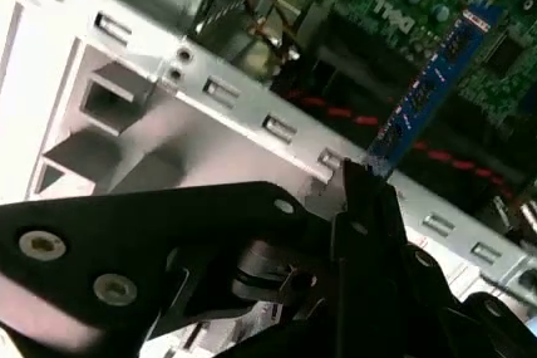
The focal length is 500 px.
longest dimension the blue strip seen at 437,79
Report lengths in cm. 5.8 cm
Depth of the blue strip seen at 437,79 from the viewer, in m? 0.146 m
